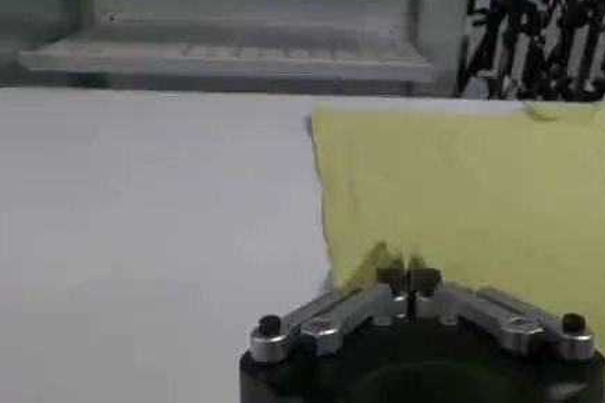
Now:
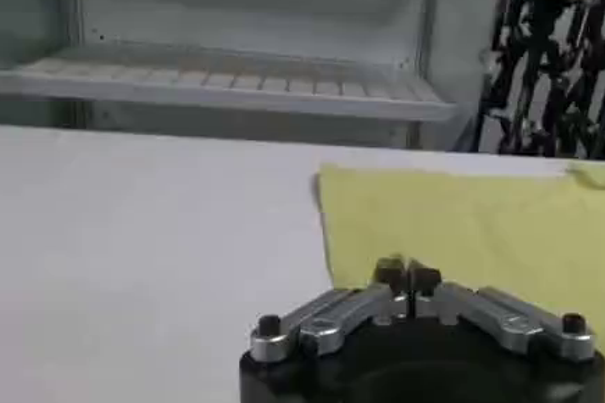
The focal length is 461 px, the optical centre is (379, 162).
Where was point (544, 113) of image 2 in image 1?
[523, 70]
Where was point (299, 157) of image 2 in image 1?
[296, 105]
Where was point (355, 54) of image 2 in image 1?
[348, 24]
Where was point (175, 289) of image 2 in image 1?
[207, 188]
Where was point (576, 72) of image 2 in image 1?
[553, 31]
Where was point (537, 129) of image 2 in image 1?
[518, 87]
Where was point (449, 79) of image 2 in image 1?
[435, 43]
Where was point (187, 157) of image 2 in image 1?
[204, 107]
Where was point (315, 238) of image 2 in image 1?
[308, 157]
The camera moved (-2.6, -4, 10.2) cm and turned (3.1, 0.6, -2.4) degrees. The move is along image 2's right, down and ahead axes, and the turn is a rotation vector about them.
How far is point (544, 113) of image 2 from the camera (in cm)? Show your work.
Same point in image 1: (523, 70)
Lens distortion: small
Corrected for the turn = (523, 70) rotated by (-3.1, -0.6, 2.4) degrees = (520, 102)
Disparity in x = 520 - 544 = -24 px
Pixels from centre = 520 - 379 = 141 px
Depth = (focal length · move right - pixels from centre · move ahead) / disparity = (461 · (-2.6) - 141 · 10.2) / (-24) = (-1198.6 - 1438.2) / (-24) = -2636.8 / (-24) = 109.9 cm
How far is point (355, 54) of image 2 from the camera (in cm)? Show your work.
Same point in image 1: (348, 24)
Lens distortion: small
Corrected for the turn = (348, 24) rotated by (-3.1, -0.6, 2.4) degrees = (349, 49)
Disparity in x = 349 - 355 = -6 px, too small to triangulate
Depth by eye ≈ 129.5 cm
